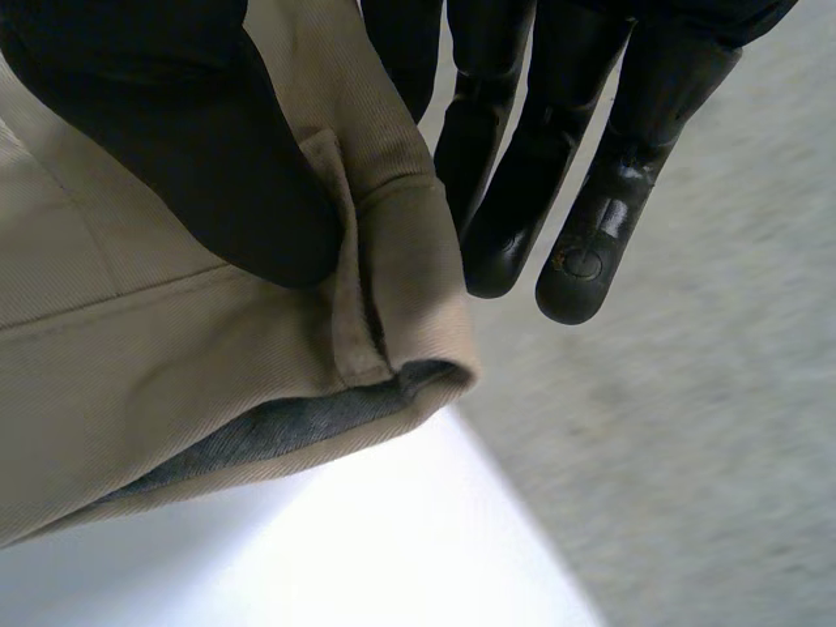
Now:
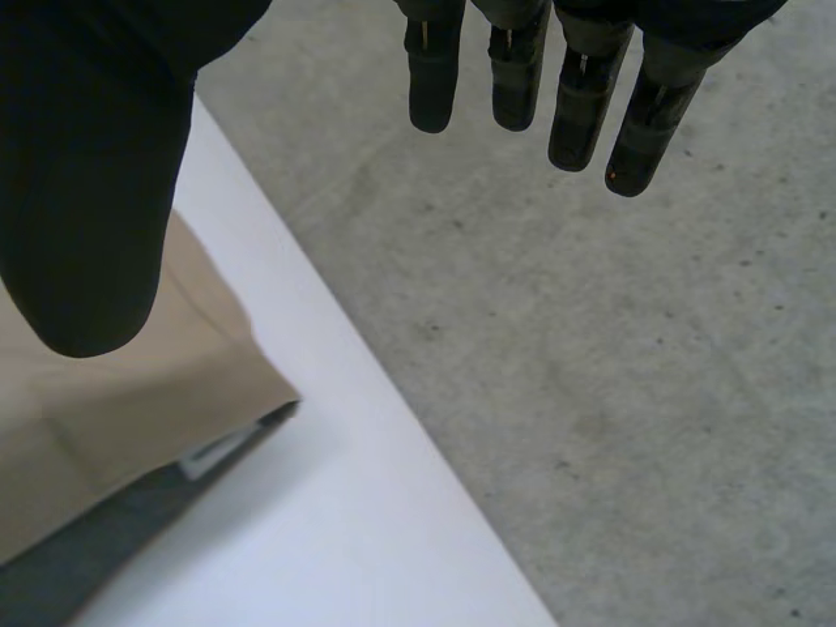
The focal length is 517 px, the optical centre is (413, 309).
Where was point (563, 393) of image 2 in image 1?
[580, 364]
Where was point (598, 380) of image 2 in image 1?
[615, 351]
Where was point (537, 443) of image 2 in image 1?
[555, 410]
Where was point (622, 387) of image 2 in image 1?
[637, 358]
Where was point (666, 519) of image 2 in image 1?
[677, 480]
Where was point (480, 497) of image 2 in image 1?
[500, 459]
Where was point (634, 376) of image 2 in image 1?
[649, 348]
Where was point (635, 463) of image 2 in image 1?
[648, 429]
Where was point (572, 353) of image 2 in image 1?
[590, 325]
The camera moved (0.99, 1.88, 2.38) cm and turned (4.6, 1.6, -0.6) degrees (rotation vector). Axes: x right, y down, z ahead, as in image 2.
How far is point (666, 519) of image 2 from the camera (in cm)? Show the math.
Match in image 1: (677, 480)
Lens distortion: small
Without the rotation = (677, 480) rotated by (-4.6, -1.6, 0.6) degrees = (665, 527)
Disparity in y = 527 - 519 = 8 px, too small to triangulate
Estimated depth ≈ 52.0 cm
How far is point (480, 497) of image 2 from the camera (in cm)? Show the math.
Match in image 1: (500, 459)
Lens distortion: small
Without the rotation = (500, 459) rotated by (-4.6, -1.6, 0.6) degrees = (486, 505)
Disparity in y = 505 - 497 = 8 px, too small to triangulate
Estimated depth ≈ 57.3 cm
